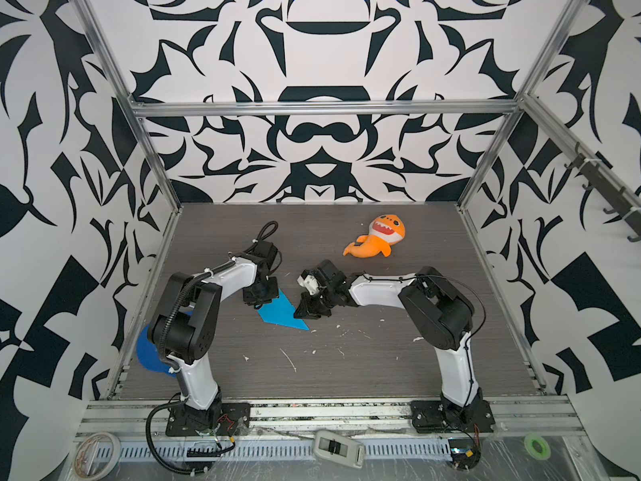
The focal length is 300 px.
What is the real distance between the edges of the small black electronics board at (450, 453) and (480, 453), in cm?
6.6
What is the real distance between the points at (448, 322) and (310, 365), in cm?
44.4
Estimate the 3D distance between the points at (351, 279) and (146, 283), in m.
0.750
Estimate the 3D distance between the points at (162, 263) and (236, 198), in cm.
38.3
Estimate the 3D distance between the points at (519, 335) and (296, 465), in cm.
76.4
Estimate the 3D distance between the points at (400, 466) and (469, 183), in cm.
99.7
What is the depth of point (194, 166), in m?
1.152
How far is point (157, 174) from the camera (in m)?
1.130
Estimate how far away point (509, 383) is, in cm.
81.9
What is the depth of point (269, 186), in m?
1.224
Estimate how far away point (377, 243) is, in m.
1.047
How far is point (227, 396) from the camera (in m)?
0.793
